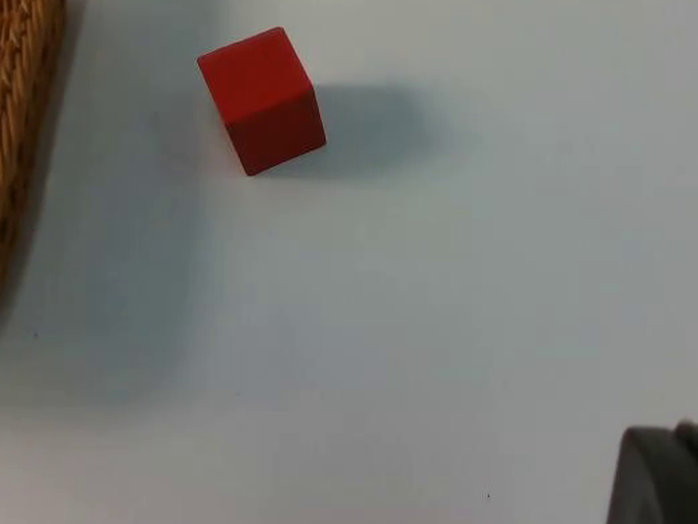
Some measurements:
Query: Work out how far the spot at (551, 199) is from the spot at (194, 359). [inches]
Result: About 7.9 in apart.
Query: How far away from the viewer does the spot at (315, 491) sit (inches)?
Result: 14.6 in.
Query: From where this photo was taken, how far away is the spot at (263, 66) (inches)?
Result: Its depth is about 16.7 in.
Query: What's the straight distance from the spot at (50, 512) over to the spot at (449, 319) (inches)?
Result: I get 8.1 in.
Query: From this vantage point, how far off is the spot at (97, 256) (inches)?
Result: About 17.3 in from the camera.
